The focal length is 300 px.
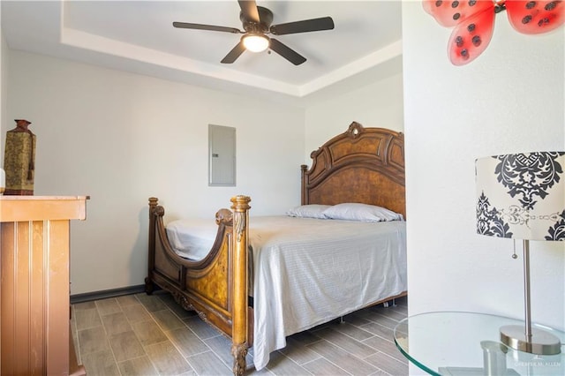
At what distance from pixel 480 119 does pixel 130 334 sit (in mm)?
2634

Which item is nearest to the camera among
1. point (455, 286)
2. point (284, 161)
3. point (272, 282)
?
point (455, 286)

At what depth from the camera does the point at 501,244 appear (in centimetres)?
112

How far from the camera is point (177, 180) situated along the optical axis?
143 inches

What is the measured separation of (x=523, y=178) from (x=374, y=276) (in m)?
1.81

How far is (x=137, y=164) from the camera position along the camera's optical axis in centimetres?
339

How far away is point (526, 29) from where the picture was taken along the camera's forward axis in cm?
108

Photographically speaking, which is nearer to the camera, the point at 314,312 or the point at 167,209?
the point at 314,312

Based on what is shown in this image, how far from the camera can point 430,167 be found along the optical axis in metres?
1.32

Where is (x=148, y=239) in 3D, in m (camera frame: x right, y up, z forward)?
(-1.49, -0.57, 3.38)

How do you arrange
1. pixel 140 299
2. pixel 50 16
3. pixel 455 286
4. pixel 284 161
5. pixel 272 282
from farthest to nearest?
pixel 284 161, pixel 140 299, pixel 50 16, pixel 272 282, pixel 455 286

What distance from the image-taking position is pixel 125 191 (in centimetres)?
332

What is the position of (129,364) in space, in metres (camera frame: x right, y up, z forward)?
(-0.95, -1.09, 1.88)

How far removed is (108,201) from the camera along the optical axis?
3221 millimetres

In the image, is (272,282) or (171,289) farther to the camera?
(171,289)

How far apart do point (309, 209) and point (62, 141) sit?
2.77 metres

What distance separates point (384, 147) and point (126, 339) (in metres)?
3.11

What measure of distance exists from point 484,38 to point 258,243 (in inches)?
58.7

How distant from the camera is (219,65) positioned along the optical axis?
353 cm

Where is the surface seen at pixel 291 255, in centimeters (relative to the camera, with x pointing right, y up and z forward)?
(6, -43, 193)

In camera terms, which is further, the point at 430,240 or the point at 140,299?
the point at 140,299

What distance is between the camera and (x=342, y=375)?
1762 mm

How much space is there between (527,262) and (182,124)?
3.54m
